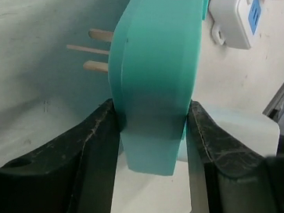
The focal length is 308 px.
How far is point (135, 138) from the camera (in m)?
0.14
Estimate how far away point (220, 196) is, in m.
0.05
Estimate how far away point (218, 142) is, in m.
0.09
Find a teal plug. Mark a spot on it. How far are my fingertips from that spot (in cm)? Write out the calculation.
Where the fingertips would meet: pixel (153, 107), depth ≈ 14.9 cm
Teal plug: pixel (159, 62), depth ≈ 10.6 cm
Ahead = object depth − fingertip depth = 10.6 − 14.9 = -4.3 cm
Right of the fingertips ≈ 0.3 cm
Down from the fingertips ≈ -2.0 cm
Total distance = √(ahead² + right² + down²) = √((-4.3)² + 0.3² + (-2.0)²) = 4.8 cm
